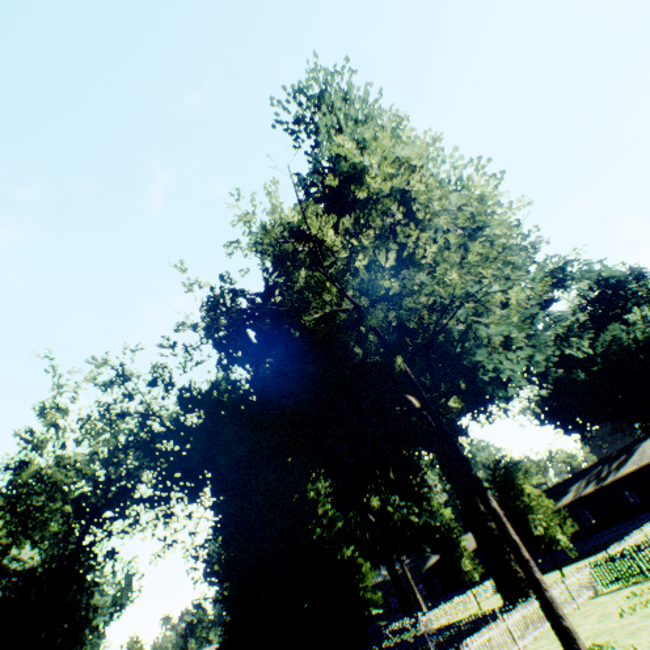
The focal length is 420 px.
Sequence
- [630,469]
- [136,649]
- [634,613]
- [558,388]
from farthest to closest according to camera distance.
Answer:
[136,649] → [558,388] → [630,469] → [634,613]

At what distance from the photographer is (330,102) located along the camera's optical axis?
93.4 feet

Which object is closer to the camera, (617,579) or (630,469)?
(617,579)

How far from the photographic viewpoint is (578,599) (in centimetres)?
2056

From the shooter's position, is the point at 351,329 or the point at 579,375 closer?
the point at 351,329

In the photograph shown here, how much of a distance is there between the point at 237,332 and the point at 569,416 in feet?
156

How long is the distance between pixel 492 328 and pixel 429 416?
17.7 feet

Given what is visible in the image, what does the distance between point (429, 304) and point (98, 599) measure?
45685 millimetres

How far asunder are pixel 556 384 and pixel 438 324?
139 feet

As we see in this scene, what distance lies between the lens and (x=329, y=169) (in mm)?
30196

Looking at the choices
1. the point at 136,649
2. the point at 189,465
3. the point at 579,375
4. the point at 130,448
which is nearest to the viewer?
the point at 189,465

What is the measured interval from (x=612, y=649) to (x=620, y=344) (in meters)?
50.5

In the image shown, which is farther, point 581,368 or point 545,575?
point 581,368

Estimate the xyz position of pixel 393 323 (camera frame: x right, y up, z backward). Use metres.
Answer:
(3.27, 0.14, -19.87)

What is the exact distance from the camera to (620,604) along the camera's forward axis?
17528mm

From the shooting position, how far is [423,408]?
58.7ft

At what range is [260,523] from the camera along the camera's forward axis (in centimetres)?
2239

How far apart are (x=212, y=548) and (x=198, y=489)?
66220 millimetres

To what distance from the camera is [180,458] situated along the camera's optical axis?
21.2 meters

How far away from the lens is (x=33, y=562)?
38742 mm

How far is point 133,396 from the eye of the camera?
67.8ft

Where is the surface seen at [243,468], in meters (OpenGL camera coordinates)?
(-4.71, -8.21, -24.49)

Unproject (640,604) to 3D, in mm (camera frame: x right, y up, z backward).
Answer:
(11925, -10539, -16215)
